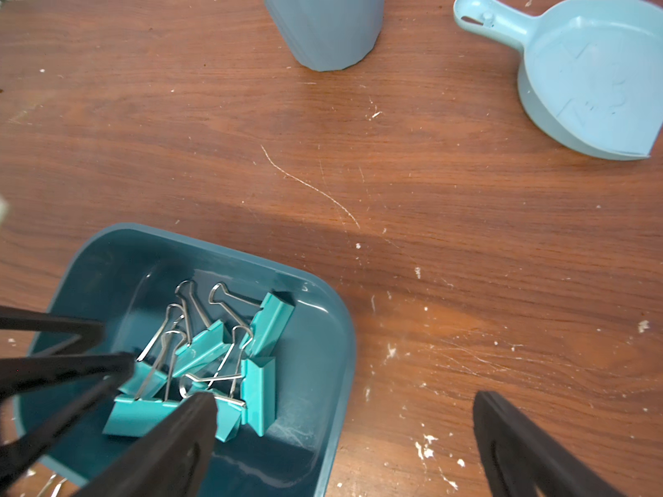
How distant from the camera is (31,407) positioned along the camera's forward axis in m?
0.208

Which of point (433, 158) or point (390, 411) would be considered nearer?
point (390, 411)

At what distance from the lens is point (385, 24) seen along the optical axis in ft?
1.070

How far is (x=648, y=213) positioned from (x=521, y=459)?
27.8cm

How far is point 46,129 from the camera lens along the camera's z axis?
1.257ft

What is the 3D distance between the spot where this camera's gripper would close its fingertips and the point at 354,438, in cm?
15.5

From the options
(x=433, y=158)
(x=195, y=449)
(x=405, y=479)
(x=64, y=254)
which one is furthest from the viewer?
(x=64, y=254)

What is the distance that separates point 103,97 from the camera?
381 mm

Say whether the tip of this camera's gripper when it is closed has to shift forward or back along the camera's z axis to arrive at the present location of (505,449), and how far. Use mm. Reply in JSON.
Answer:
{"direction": "back", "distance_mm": 17}

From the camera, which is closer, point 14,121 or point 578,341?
point 578,341

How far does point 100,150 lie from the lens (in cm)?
35.5

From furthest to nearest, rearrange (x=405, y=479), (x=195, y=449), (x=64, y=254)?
1. (x=64, y=254)
2. (x=405, y=479)
3. (x=195, y=449)

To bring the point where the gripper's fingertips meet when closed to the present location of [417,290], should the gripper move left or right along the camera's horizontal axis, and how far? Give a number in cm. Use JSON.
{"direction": "right", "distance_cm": 7.2}

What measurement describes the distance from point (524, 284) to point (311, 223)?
19.1 cm

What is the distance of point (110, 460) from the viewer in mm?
209

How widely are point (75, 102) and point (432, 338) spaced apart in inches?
21.25

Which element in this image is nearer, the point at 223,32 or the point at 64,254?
the point at 64,254

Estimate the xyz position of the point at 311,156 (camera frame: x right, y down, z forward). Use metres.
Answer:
(-0.021, -0.092, 0.298)

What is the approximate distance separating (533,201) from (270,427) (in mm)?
290

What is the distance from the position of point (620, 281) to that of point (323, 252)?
0.789 feet

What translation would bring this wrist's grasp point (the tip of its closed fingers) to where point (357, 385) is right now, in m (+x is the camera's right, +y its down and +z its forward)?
(0.018, 0.054, 0.136)

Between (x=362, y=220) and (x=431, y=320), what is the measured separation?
10.3 cm

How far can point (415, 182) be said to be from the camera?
0.891 ft

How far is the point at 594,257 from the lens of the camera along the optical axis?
231 millimetres

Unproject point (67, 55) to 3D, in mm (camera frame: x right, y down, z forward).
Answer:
(-405, -275, 421)

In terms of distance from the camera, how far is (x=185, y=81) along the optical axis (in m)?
0.362

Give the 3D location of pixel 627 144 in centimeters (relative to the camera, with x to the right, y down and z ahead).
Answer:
(25.8, -8.5, 24.7)
